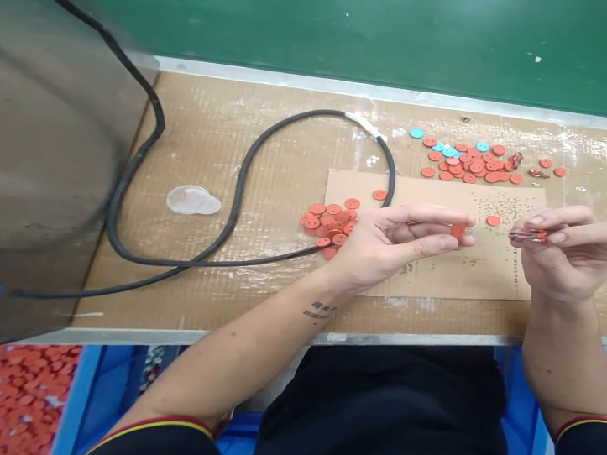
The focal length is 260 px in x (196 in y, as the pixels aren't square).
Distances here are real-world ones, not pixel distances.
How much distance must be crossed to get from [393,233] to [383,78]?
30.7cm

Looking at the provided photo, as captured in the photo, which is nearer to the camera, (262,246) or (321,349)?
(262,246)

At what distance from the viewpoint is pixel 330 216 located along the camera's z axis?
0.315 meters

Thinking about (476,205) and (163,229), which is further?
(163,229)

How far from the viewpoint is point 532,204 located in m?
0.270

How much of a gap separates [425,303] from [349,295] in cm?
11.3

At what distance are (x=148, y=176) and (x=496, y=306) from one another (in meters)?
0.447

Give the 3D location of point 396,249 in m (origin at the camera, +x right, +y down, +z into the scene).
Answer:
(0.065, 0.021, 0.182)

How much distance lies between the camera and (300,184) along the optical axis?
0.335m

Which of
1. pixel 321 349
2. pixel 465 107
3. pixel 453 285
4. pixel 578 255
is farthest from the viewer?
pixel 321 349

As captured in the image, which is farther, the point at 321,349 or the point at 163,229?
the point at 321,349

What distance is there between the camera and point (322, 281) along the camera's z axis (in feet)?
0.734

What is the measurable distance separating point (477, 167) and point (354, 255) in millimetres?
239

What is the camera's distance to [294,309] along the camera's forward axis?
0.236 meters

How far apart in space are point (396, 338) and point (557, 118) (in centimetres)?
45.6

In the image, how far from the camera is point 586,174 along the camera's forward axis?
10.31 inches

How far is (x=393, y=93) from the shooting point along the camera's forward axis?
0.336m

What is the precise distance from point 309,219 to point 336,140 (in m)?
0.137

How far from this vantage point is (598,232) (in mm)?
116

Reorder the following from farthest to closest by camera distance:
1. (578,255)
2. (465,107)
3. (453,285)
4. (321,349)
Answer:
(321,349)
(465,107)
(453,285)
(578,255)

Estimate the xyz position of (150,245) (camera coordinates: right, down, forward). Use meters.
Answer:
(-0.154, 0.026, 0.354)

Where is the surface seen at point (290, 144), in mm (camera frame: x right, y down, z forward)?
(-14, -134, 344)

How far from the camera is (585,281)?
0.452ft
